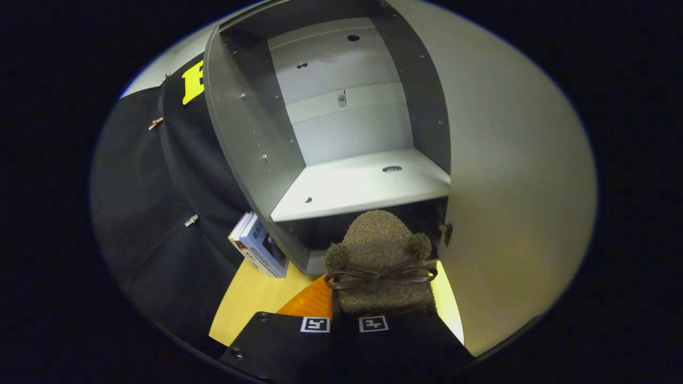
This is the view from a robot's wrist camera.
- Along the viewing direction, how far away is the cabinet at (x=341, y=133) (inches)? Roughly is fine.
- ~19 inches
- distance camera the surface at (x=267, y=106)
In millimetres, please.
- ~336 millimetres
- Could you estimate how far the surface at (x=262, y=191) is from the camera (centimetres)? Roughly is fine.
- ~30 centimetres
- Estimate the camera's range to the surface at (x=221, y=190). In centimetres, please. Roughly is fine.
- ~64 centimetres
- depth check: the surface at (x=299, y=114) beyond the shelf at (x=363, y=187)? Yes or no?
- Yes
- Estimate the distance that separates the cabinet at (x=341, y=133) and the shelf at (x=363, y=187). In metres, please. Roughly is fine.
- ~0.26 metres
